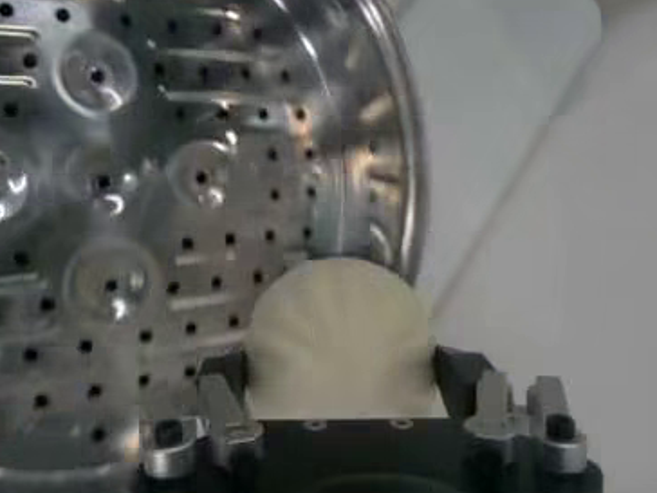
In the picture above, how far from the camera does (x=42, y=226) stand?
27.8 cm

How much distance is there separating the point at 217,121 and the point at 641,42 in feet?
1.829

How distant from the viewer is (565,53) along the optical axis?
0.686 metres

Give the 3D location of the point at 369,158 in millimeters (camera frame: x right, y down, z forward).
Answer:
(22, -49, 331)

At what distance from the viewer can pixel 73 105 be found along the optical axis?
0.929 feet

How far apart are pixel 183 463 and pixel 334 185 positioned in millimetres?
225

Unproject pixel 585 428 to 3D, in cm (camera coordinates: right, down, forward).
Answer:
(17.9, 12.7, 42.0)

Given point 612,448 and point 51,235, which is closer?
point 51,235

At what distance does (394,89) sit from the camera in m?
0.303

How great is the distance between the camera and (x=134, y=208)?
0.300 m

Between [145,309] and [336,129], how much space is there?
14.6 cm

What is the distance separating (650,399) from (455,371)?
10.63 inches

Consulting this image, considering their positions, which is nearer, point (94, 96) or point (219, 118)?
point (94, 96)

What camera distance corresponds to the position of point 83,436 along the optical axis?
0.955ft

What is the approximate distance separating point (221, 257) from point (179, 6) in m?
0.135

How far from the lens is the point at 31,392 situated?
279 millimetres

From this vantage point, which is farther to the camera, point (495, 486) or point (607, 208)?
point (607, 208)

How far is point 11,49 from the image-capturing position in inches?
10.55

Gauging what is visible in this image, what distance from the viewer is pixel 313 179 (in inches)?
13.79

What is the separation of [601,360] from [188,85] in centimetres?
35.1

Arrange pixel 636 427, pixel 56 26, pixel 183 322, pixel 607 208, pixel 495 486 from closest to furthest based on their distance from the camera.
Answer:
1. pixel 495 486
2. pixel 56 26
3. pixel 183 322
4. pixel 636 427
5. pixel 607 208

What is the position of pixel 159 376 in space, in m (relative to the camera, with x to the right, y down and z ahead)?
(-0.088, 0.067, 0.309)

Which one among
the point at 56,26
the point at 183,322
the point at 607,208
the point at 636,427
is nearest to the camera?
the point at 56,26
